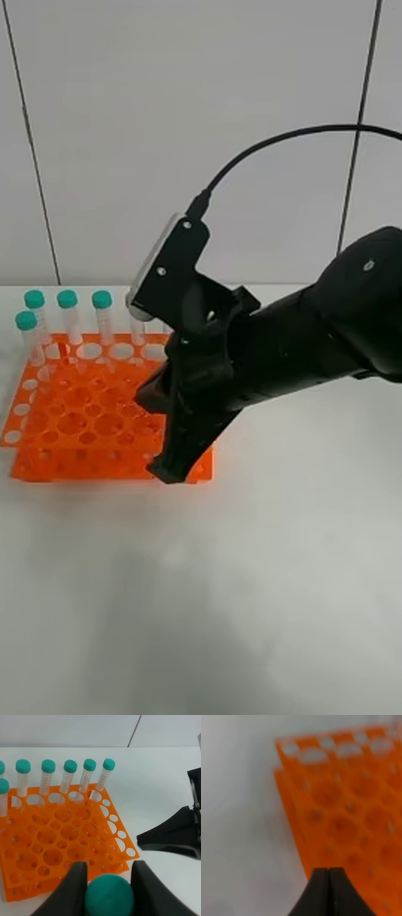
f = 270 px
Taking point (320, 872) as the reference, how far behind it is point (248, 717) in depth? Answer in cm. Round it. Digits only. 22
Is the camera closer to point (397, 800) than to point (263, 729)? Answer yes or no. yes
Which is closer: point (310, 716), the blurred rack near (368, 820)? blurred rack near (368, 820)
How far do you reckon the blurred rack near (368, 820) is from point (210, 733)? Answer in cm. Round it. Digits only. 20
